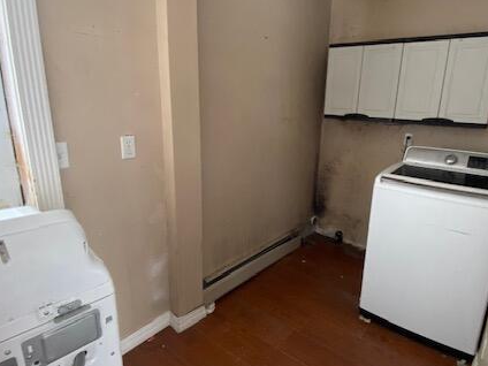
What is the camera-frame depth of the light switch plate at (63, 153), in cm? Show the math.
Edge pixels: (61, 141), (65, 169)
Physical size across the line of sight ~ 11.8 cm
Size in the image = sqrt((65 - 61)**2 + (169 - 141)**2) = 28 px
Focal length ~ 290 px
Distance from the camera = focal length * physical size / size in the image = 290 * 11.8 / 28 = 122.2 cm
